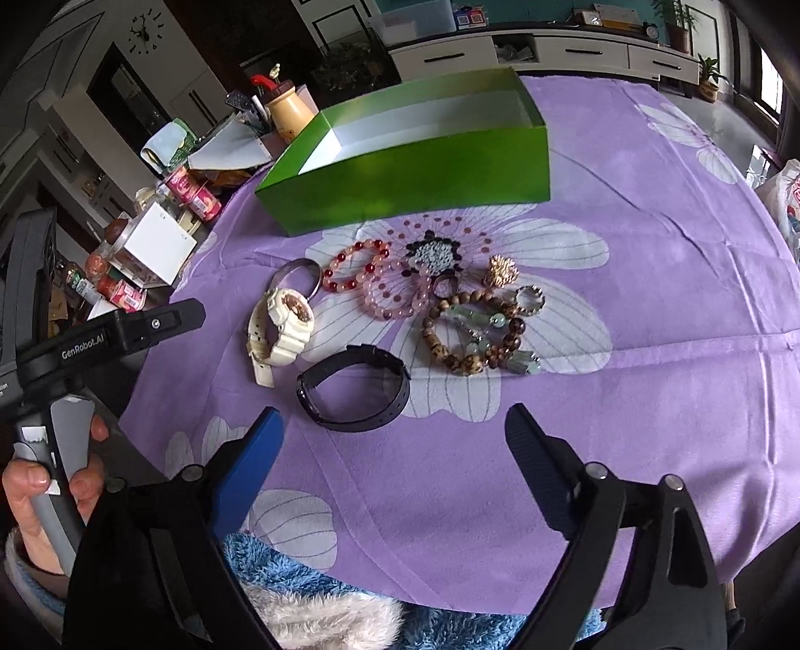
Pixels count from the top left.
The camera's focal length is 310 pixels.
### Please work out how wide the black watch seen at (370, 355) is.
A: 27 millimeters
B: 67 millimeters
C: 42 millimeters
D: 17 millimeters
B

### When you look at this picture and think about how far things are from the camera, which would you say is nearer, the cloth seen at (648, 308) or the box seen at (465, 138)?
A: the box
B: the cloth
B

